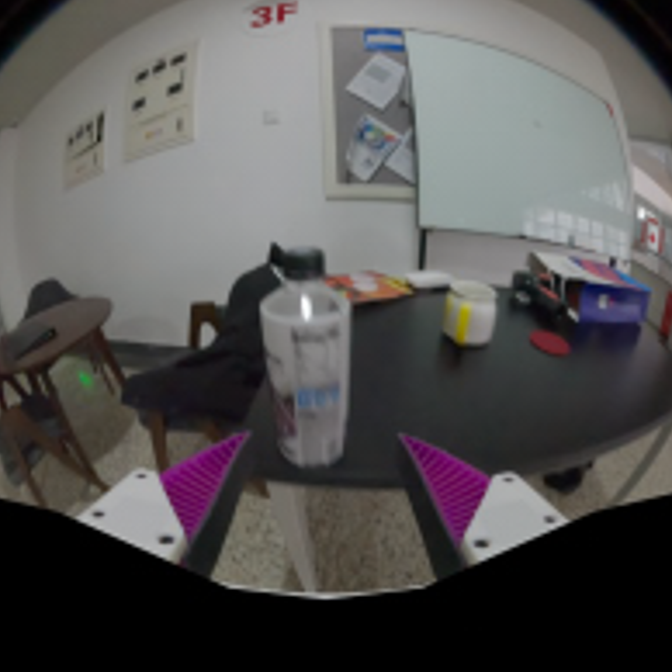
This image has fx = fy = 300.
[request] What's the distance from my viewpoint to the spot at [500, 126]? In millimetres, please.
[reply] 791 mm
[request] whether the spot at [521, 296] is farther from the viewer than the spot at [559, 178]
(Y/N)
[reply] N
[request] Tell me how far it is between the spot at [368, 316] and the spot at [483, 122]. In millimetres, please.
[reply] 913 mm
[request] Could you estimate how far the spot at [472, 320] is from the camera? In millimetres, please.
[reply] 439 mm
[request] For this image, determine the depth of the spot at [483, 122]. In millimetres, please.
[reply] 798 mm
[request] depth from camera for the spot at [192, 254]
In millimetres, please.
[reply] 1534 mm
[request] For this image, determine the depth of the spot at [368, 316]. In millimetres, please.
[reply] 567 mm
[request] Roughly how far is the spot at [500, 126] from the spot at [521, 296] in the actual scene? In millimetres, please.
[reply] 707 mm
